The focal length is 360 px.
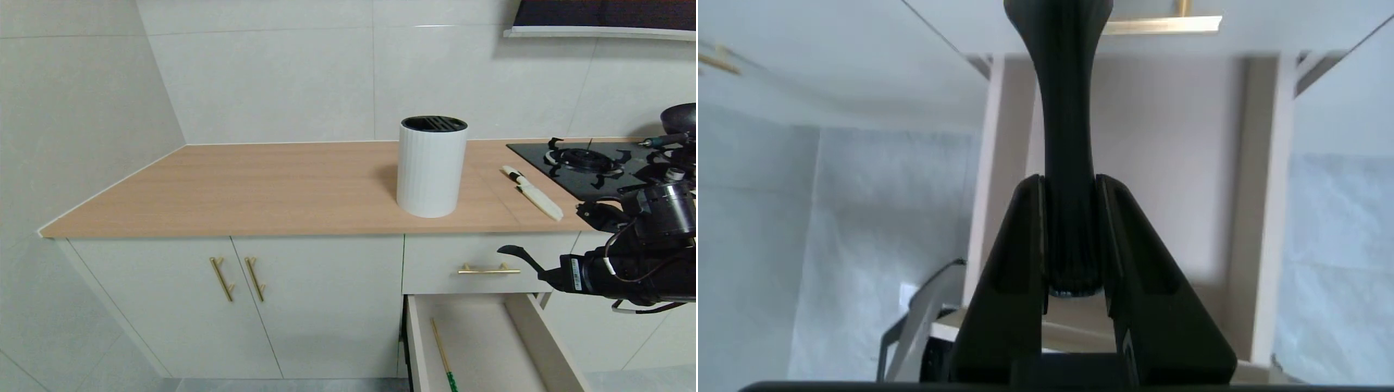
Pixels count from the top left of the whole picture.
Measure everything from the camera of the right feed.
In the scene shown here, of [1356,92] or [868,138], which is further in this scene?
[868,138]

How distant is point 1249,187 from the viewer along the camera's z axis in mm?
474

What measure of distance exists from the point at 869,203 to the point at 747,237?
33.3cm

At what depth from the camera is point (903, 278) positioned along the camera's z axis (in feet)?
3.640

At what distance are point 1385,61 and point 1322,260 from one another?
64.7cm

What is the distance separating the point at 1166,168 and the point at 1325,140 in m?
0.321

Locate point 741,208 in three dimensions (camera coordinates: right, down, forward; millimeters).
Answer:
(-856, 45, 993)

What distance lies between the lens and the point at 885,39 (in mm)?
383

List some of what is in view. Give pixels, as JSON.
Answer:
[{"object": "black utensil", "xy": [1062, 87]}]

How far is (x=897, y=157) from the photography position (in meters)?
1.139

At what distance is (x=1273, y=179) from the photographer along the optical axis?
0.391 metres

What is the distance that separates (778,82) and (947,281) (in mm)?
605

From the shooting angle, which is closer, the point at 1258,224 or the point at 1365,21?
the point at 1365,21

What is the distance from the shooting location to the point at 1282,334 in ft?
2.671

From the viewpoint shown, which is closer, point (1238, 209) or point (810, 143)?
point (1238, 209)

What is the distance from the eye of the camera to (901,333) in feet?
2.757

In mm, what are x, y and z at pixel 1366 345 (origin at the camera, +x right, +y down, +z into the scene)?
(715, 338, 770)

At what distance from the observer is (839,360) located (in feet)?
3.800
